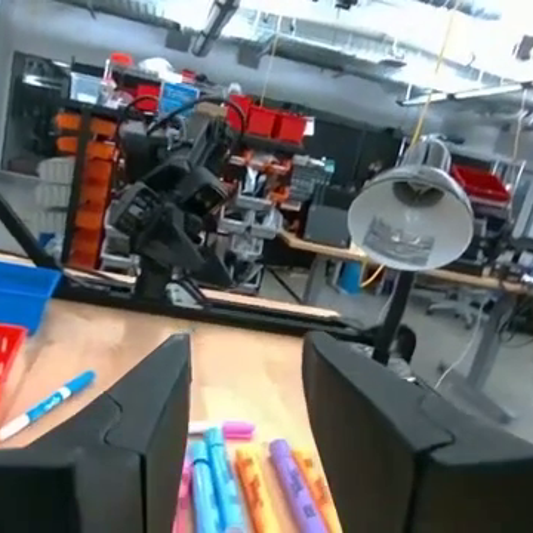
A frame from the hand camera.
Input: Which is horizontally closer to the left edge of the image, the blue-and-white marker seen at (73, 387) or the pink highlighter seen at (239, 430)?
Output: the blue-and-white marker
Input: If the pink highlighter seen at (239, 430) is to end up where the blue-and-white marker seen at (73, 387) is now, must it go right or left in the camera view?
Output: left
